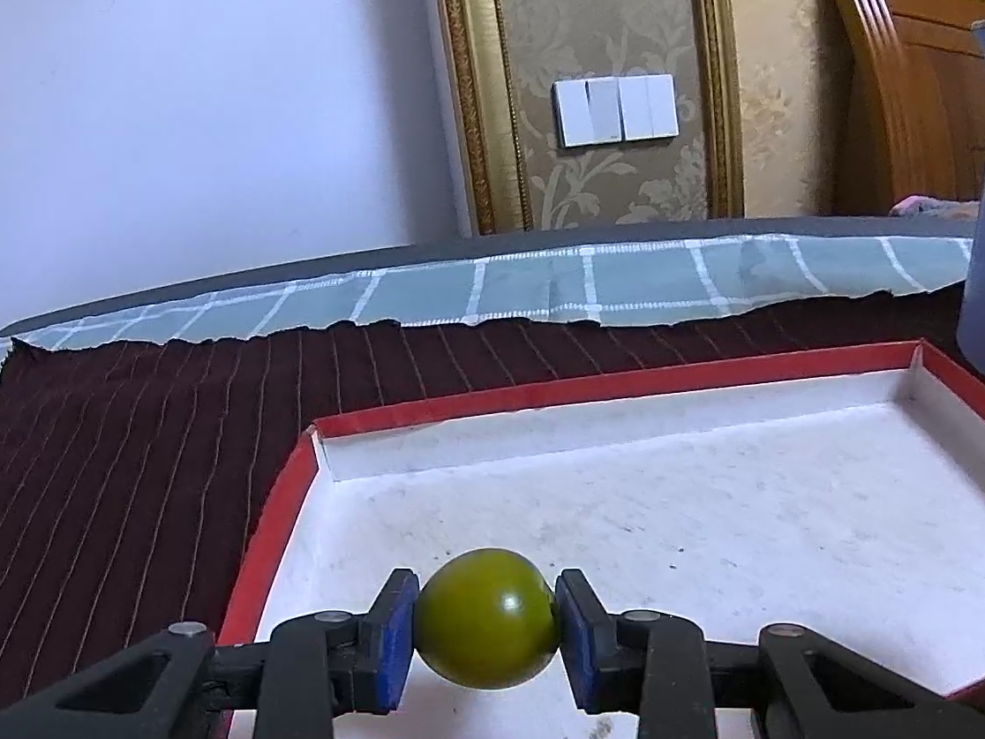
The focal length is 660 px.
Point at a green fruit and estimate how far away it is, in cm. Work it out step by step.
Pixel: (484, 614)
Opposite edges: (475, 550), (493, 689)
Span in pixels = sqrt((493 - 475)**2 + (689 - 550)**2) = 140 px
True span ~ 3.0 cm
Distance = focal length * true span / span in pixels = 660 * 3.0 / 140 = 14.1 cm
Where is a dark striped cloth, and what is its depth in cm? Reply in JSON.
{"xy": [87, 515], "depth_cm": 31.7}
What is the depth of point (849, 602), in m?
0.204
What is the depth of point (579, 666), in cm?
11.0
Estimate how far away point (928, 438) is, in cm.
27.4
